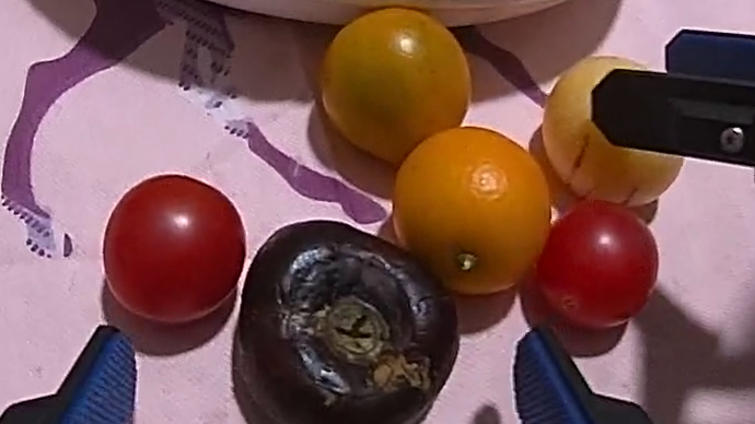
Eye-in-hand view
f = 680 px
Input: If the box drawn around the red tomato at (175, 248) is expanded until it covers the dark wrinkled fruit at (345, 336) too, which vertical edge of the box stays where it was, the left or right one?
Output: left
Input: If the dark wrinkled fruit at (345, 336) tows the red tomato at (175, 248) behind it, which way is the pair heading in the image, left or right?
Output: right
